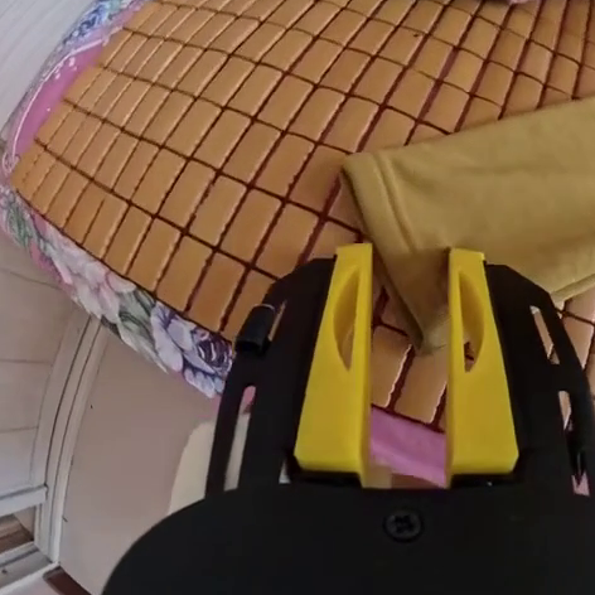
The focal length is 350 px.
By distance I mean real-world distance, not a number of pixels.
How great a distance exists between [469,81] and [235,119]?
0.611 ft

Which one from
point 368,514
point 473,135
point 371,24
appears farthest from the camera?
point 371,24

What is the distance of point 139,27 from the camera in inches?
11.98

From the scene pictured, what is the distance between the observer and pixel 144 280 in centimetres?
25.0

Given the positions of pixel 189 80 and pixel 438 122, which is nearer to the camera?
pixel 438 122

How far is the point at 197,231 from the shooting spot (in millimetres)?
245

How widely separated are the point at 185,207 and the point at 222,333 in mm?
91

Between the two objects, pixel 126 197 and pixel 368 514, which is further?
pixel 126 197

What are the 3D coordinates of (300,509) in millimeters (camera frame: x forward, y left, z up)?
(56, 2, -35)

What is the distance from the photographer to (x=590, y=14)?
205 mm

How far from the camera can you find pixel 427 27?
0.235 m

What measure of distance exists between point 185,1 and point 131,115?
149mm

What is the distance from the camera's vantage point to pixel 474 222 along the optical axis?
0.191 m

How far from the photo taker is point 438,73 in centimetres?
22.6

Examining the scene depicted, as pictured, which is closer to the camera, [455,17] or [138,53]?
[455,17]

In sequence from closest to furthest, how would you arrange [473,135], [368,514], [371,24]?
[368,514] < [473,135] < [371,24]

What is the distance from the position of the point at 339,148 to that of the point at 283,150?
4.0cm

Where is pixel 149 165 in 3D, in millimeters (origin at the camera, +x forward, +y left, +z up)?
(264, 121, 95)

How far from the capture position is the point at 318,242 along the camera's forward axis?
0.734ft

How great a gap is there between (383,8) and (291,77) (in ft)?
0.381

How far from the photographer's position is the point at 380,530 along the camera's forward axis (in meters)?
0.050

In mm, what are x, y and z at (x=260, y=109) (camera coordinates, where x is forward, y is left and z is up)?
(251, 35, 139)

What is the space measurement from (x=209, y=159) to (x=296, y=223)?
0.283ft
